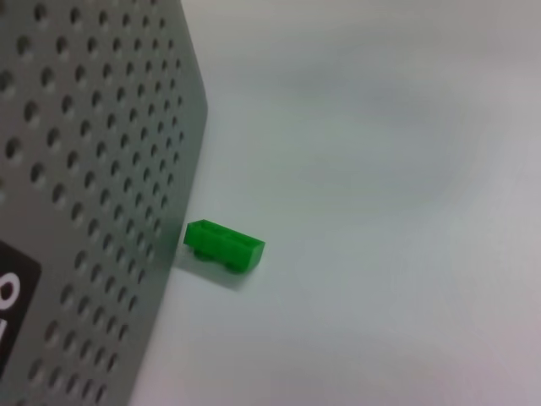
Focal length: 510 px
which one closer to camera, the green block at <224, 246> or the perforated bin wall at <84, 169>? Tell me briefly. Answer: The perforated bin wall, I think.
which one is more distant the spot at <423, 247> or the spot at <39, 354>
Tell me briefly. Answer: The farther one is the spot at <423, 247>.
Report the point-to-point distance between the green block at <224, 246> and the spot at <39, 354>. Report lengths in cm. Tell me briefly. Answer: Just about 9.5 centimetres.
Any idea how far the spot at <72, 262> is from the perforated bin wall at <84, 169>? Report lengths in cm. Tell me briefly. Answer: 2.6 centimetres or so.
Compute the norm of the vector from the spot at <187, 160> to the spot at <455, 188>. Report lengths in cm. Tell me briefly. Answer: Roughly 11.9 centimetres in a straight line.
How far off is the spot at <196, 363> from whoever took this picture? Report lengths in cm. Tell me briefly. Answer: Depth: 20.9 centimetres.
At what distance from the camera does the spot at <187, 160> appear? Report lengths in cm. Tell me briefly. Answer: 22.3 centimetres or so.
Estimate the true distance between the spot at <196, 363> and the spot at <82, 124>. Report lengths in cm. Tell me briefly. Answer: It's about 11.2 centimetres.
